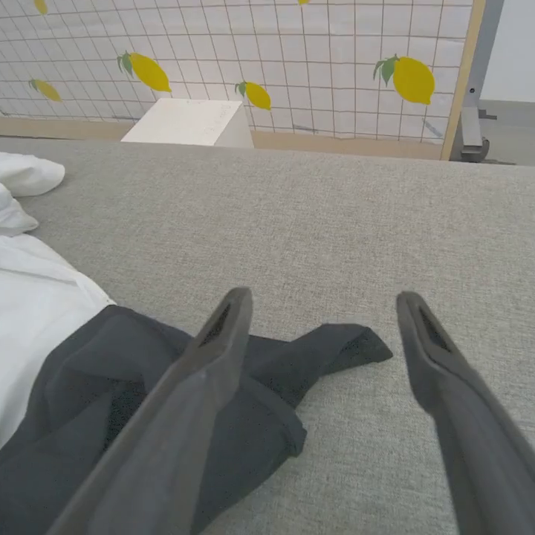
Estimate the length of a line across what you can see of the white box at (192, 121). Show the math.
True span ≈ 24.2 cm
Endpoints: (140, 120), (247, 124)
Span in pixels = √((247 - 140)² + (124 - 120)²) = 107 px
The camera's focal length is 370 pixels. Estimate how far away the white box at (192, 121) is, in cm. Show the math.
Distance = focal length × true span / span in pixels = 370 × 24.2 / 107 = 83.7 cm
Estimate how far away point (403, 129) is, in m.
0.786
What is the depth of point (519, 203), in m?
0.274
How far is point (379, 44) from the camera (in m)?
0.665
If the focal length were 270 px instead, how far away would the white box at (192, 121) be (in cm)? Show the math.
Distance = focal length × true span / span in pixels = 270 × 24.2 / 107 = 61.1 cm
